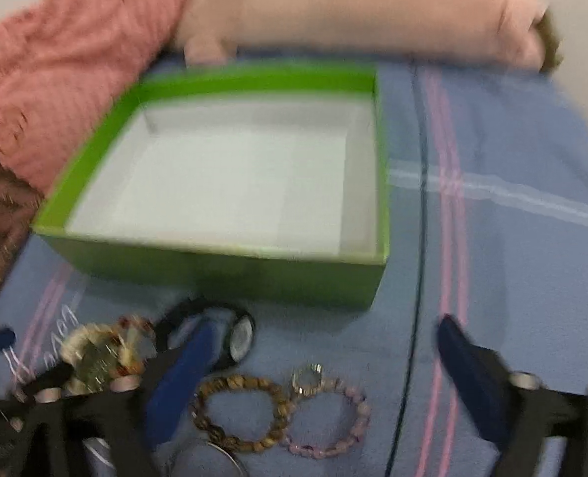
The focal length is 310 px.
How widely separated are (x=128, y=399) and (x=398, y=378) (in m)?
0.164

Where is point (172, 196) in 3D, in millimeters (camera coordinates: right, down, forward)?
(-118, -40, 278)

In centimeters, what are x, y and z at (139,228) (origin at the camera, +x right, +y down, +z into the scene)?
(-14.6, -1.0, 26.1)

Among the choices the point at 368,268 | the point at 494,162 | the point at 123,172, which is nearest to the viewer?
the point at 368,268

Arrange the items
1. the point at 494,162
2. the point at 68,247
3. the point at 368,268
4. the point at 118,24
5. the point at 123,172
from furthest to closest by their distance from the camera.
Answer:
the point at 118,24
the point at 123,172
the point at 494,162
the point at 68,247
the point at 368,268

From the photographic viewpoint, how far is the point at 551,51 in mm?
338

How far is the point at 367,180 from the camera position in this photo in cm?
26.4

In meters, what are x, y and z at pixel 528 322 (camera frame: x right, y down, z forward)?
(0.178, 0.066, 0.177)

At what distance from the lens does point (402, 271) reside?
216mm

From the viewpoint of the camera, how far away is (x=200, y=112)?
12.34 inches

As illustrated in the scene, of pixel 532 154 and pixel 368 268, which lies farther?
pixel 532 154

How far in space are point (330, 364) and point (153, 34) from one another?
1.775 ft

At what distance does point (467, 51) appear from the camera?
0.357 m

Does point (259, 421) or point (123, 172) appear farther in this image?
point (123, 172)

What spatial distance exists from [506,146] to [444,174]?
0.111m

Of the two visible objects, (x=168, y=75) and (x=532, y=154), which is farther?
(x=168, y=75)

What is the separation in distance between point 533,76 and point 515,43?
156 millimetres

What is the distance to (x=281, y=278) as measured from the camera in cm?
17.3

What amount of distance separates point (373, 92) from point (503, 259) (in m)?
0.194

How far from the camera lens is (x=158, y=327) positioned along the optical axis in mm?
194

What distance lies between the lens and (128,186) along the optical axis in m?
0.294

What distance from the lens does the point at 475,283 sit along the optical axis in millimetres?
202
